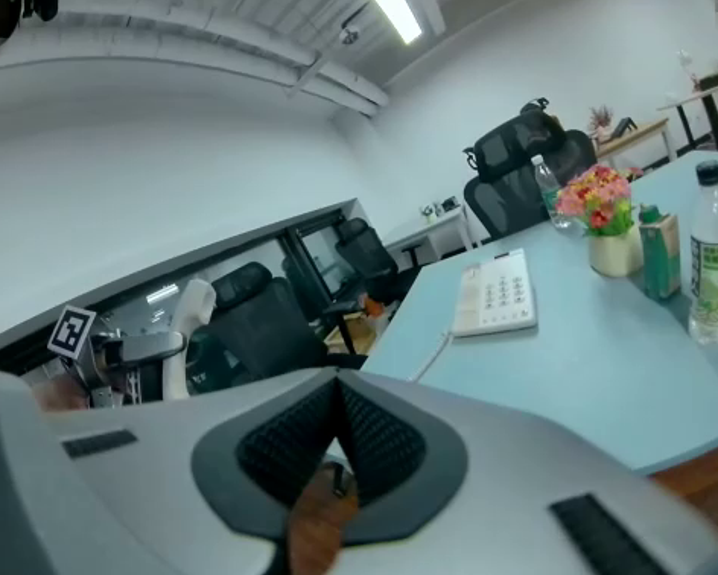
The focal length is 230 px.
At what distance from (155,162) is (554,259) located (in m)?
1.927

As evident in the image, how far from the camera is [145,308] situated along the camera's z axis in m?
1.158

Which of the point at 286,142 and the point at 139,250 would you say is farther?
the point at 286,142

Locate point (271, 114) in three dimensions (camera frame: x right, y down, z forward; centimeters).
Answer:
(-86.2, -170.3, 179.1)

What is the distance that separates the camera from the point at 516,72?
157.3cm

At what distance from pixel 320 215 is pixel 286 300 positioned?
1.287m

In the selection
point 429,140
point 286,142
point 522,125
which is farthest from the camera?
point 429,140

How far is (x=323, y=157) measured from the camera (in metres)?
2.243

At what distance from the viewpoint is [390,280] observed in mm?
1915

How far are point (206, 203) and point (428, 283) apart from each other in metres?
1.388

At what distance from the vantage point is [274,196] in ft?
5.414

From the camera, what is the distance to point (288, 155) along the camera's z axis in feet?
6.082

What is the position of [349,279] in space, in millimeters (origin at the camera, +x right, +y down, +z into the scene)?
(-116, -96, 2710)

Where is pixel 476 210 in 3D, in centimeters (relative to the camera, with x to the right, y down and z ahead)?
(47.1, -29.0, 82.7)

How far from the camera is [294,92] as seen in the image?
1443 mm

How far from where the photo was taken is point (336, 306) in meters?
1.146

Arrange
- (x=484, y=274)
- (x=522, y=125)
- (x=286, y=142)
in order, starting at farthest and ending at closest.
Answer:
1. (x=286, y=142)
2. (x=522, y=125)
3. (x=484, y=274)

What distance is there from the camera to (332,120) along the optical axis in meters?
2.631

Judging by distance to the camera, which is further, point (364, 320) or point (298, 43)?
point (364, 320)

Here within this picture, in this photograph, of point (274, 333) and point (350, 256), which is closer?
point (274, 333)

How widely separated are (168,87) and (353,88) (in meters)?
1.755

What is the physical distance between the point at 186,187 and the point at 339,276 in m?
1.769

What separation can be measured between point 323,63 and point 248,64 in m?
0.589
